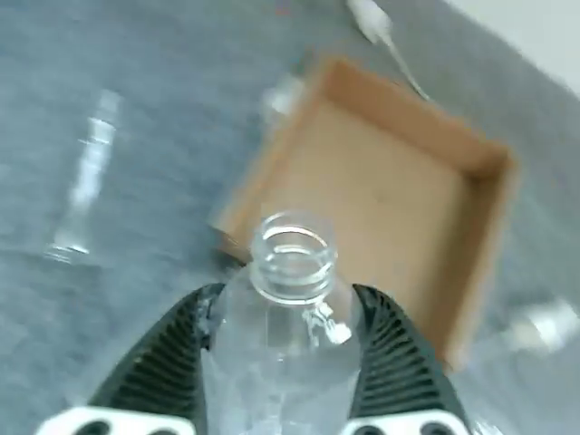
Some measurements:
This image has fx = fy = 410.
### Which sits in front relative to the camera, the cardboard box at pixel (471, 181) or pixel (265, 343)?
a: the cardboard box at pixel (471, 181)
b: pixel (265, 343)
b

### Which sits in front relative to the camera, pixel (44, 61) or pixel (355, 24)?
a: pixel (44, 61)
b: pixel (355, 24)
a

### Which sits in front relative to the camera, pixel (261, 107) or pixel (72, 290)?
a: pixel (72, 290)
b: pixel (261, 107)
a

